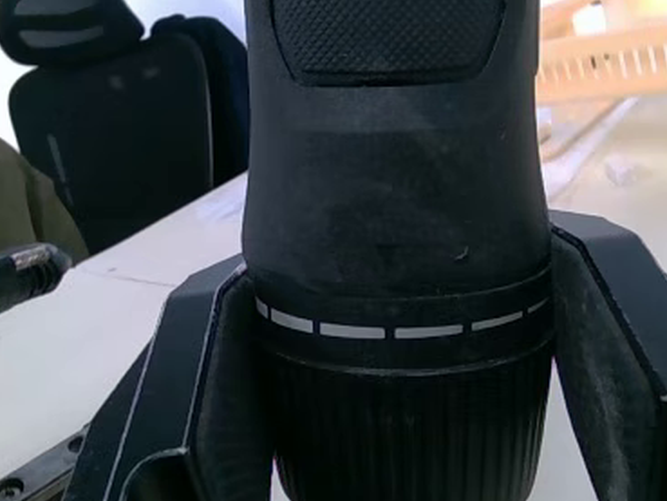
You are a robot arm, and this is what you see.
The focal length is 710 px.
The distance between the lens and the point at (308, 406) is 0.083 meters.
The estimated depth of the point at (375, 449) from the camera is 0.082 meters.
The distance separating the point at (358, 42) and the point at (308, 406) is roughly 0.041 meters.
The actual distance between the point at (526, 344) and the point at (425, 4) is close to 0.040 meters.
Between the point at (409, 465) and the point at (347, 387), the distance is 0.012 meters.
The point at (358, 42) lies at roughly 0.071 meters from the camera.
